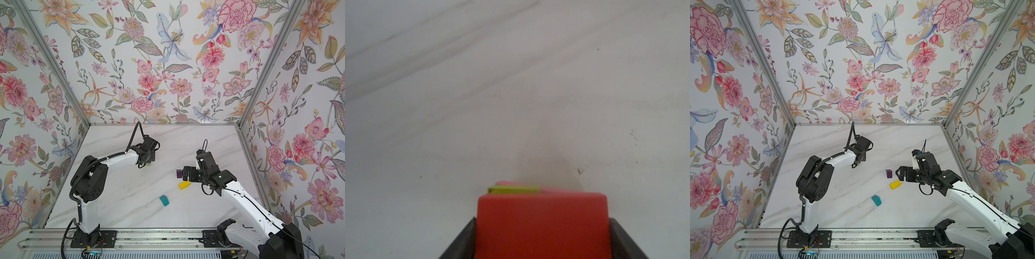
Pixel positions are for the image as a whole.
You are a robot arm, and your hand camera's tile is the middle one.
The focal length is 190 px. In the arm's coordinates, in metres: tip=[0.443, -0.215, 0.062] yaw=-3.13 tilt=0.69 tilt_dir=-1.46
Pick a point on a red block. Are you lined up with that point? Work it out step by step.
Red block: pixel (542, 233)
Where the gripper would land if lowered vertically: (542, 232)
Error right in the picture ≈ 0.000 m
Error up in the picture ≈ 0.002 m
Picture right, in the arm's axes = (cos(yaw), sin(yaw)) = (cos(-3.13), sin(-3.13)) = (-1.000, -0.012)
Picture up, in the arm's axes = (-sin(yaw), cos(yaw)) = (0.012, -1.000)
Move = error right * picture right + error up * picture up = 0.000 * (-1.000, -0.012) + 0.002 * (0.012, -1.000) = (0.000, -0.002) m
New position = tip + move = (0.443, -0.215) + (0.000, -0.002) = (0.443, -0.217) m
Distance to move = sqrt(0.000^2 + (-0.002)^2) = 0.002 m
Lined up (within 0.02 m)? 0.002 < 0.02, so yes
